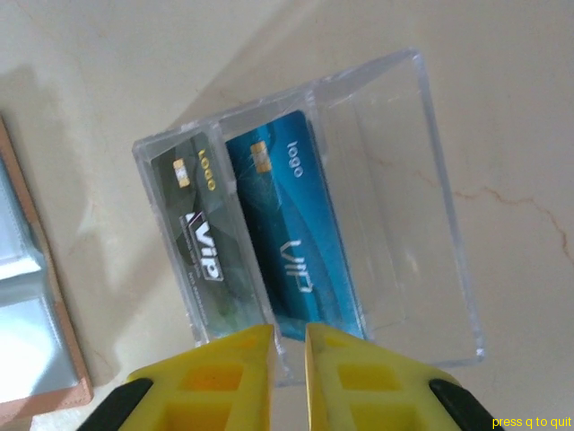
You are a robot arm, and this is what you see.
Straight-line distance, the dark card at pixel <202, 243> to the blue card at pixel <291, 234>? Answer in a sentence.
I get 4.1 cm.

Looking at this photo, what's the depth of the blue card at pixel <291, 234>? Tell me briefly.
Around 13.0 cm.

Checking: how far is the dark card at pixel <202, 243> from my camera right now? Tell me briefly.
Somewhere near 14.8 cm.

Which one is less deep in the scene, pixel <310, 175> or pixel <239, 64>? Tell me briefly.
Going with pixel <310, 175>.

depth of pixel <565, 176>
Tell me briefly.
Close to 16.5 cm.

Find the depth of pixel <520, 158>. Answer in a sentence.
I'd estimate 16.4 cm.

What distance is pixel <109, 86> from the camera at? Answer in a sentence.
That's 16.7 cm.

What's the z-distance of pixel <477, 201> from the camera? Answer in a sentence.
It's 16.8 cm away.

